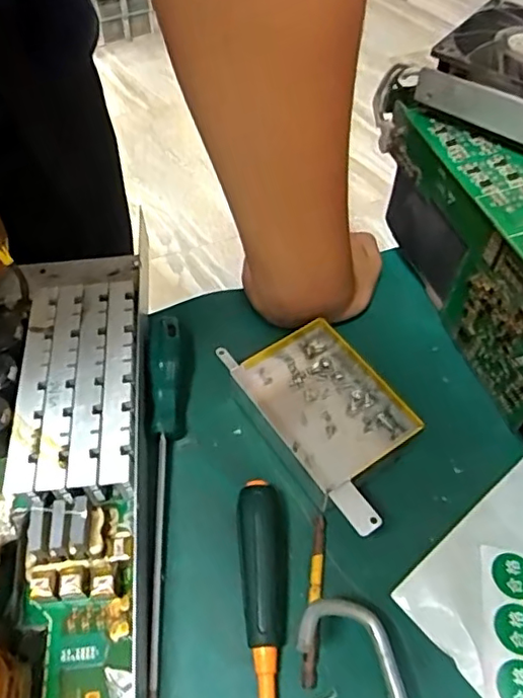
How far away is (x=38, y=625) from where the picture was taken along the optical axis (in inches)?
12.67

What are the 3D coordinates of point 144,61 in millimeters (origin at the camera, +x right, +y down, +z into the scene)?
(-386, -948, 1926)

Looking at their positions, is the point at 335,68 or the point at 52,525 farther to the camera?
the point at 52,525

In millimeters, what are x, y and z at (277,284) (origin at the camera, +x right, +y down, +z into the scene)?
(10, -41, 374)

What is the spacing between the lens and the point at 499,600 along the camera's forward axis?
12.97 inches

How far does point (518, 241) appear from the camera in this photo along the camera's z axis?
325 millimetres

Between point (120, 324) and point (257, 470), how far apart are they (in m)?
0.13

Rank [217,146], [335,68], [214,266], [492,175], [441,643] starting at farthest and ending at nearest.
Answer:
[214,266]
[492,175]
[441,643]
[217,146]
[335,68]

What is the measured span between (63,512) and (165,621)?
8.3 centimetres

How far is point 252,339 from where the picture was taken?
435mm

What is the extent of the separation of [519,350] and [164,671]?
0.27 meters

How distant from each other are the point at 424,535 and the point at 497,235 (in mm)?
179

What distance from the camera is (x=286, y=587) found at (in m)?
0.34

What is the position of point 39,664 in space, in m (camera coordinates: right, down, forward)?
(-0.115, 0.162, 0.309)

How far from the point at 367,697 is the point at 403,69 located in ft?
1.23

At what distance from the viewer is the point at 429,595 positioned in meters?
0.34

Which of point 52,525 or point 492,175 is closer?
point 52,525

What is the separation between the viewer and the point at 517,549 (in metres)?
0.34

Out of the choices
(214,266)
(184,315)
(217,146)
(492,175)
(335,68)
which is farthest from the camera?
(214,266)

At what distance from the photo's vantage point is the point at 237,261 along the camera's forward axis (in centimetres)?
146.6

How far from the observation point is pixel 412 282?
1.516 ft

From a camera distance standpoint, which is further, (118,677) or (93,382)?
(93,382)

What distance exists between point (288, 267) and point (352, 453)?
0.13 metres
